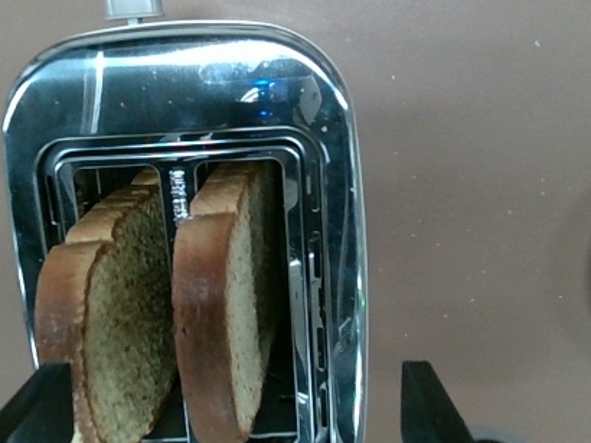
> how about the toaster located at (165, 98), up or down from the gripper axis in the gripper cam?
up
> Quick check: fingertips to the toaster located at (165, 98), along the approach axis, how far? Give it in cm.
6.6 cm
> How much approach distance remains between the fingertips and the bread slice located at (104, 321)? Give it in cm.
5.4 cm
> left/right distance from the fingertips to the bread slice located at (104, 321)
Give it in cm.
left: 5.6 cm
> Is the toaster located at (165, 98) located at the right of the gripper, in this picture?
no
